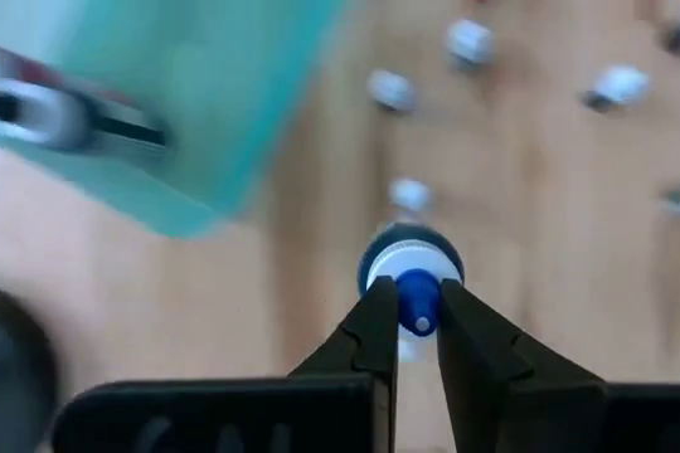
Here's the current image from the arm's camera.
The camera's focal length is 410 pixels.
Q: How far off is the food coloring bottle located at column 413, row 262 from the hand's fingertips in cm?
A: about 1cm
